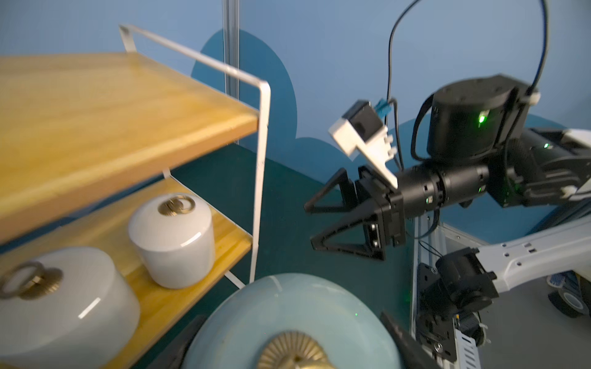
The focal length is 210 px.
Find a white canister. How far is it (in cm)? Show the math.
Position in the image: (171, 227)
Edge pixels: (156, 197), (201, 279)
Size in pixels = √((201 − 156)² + (279 − 197)²) = 94 px
True size ≈ 9.4 cm
Distance from the camera = focal length × true size ÷ size in pixels = 210 × 9.4 ÷ 94 = 21.0 cm
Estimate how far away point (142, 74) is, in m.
0.202
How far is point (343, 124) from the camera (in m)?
0.203
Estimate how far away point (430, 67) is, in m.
0.490
